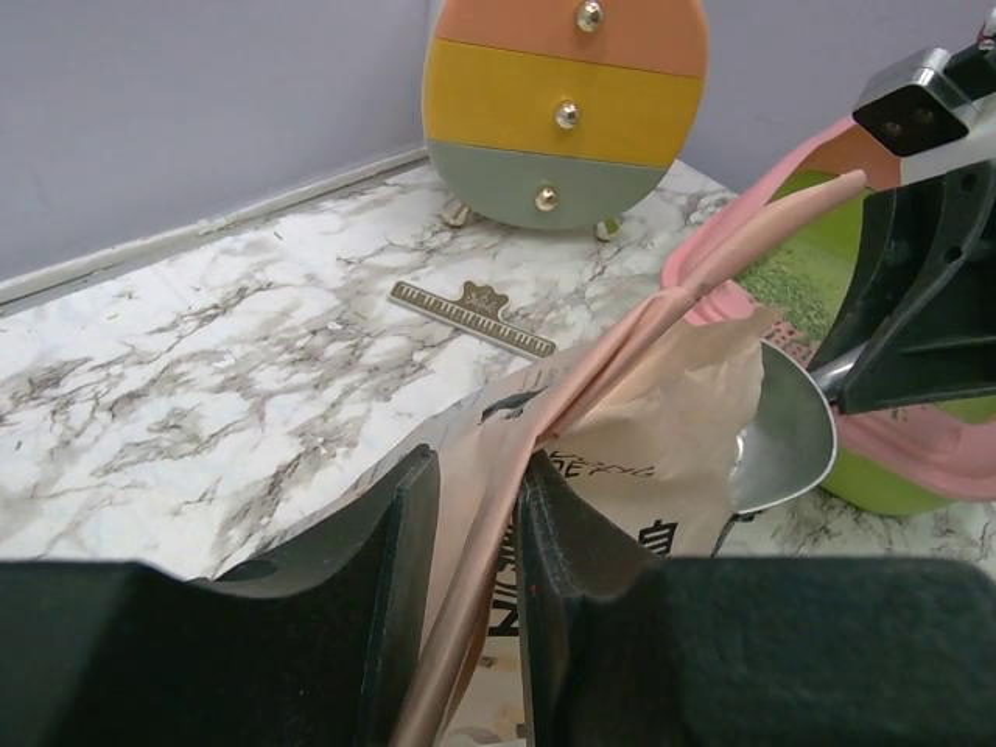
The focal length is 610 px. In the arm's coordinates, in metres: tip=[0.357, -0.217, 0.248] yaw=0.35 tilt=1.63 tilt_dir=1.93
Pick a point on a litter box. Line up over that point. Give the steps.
Litter box: pixel (911, 459)
Spot straight below the gripper: (472, 466)
Error right in the image ≈ 0.289 m
Error up in the image ≈ 0.132 m
Image right, in the arm's axes = (cos(yaw), sin(yaw)) = (cos(0.35), sin(0.35)) = (0.939, 0.343)
Image up, in the arm's axes = (-sin(yaw), cos(yaw)) = (-0.343, 0.939)
Move = error right × image right + error up × image up = 0.289 × (0.939, 0.343) + 0.132 × (-0.343, 0.939) = (0.226, 0.223) m
New position = tip + move = (0.357, -0.217) + (0.226, 0.223) = (0.583, 0.006) m
Distance to move = √(0.226² + 0.223²) = 0.317 m
Already lined up (within 0.02 m)? 0.317 ≥ 0.02, so no
